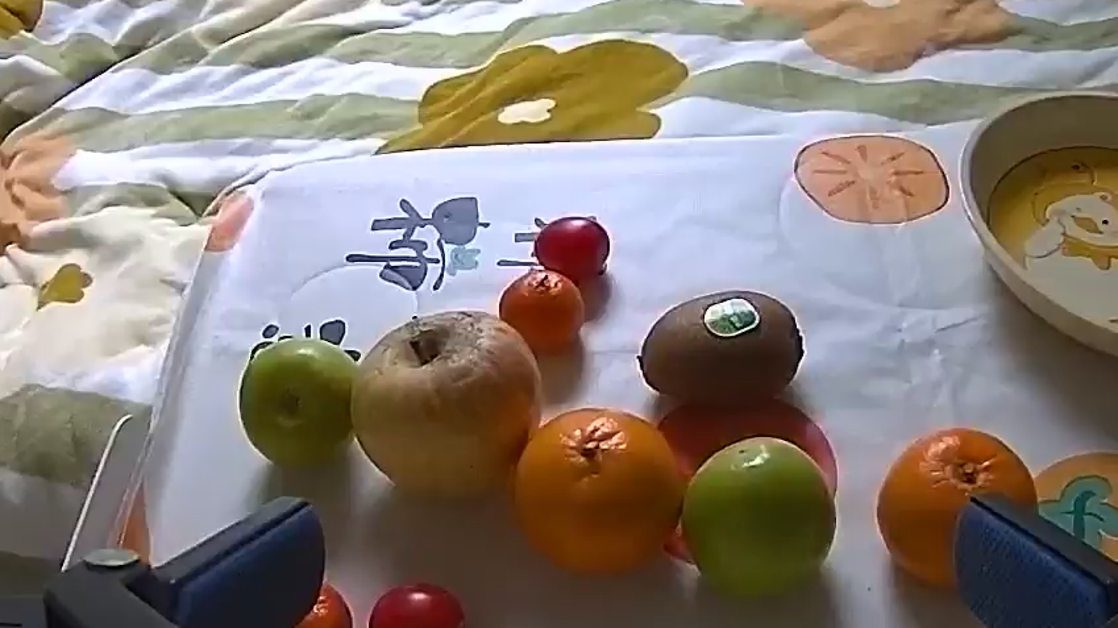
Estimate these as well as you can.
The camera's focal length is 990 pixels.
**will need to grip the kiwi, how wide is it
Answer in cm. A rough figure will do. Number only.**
4

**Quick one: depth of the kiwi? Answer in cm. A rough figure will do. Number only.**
38

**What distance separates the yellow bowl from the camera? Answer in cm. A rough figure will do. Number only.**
50

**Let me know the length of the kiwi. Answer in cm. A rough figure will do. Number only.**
6

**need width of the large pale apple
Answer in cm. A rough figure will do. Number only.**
7

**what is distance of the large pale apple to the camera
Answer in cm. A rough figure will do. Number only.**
34

